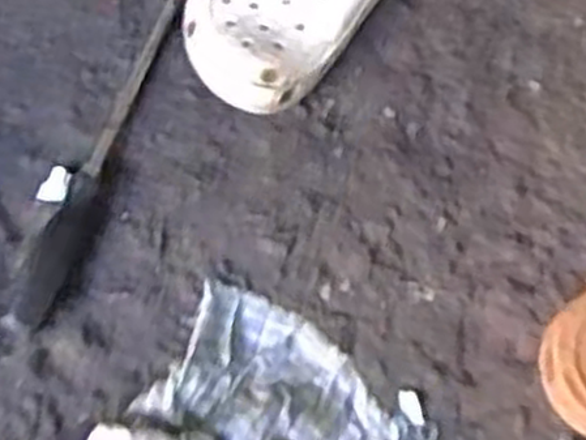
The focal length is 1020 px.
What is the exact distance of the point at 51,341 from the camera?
2.171ft

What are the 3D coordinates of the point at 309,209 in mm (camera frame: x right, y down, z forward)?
(12, -7, 705)

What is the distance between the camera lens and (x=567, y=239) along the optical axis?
70.5 centimetres

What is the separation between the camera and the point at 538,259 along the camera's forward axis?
0.699 metres

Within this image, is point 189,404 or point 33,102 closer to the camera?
point 189,404

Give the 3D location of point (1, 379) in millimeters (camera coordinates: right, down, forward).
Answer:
(-188, 103, 652)

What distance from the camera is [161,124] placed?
706 mm

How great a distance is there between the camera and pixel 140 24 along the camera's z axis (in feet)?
2.399

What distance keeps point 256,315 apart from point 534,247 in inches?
7.70

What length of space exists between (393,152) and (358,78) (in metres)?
0.061

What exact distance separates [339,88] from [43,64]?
0.212 meters

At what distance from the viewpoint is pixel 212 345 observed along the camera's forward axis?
663mm

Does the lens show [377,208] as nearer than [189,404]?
No

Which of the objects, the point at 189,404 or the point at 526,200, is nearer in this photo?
the point at 189,404

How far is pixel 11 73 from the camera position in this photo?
2.370 ft

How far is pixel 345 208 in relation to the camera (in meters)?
0.706

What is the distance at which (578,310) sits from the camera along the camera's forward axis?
2.140 ft

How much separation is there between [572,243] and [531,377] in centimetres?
9.7

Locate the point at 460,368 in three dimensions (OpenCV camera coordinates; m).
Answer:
(0.110, 0.098, 0.674)

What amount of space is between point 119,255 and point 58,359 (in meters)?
0.080

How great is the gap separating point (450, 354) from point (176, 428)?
186 millimetres
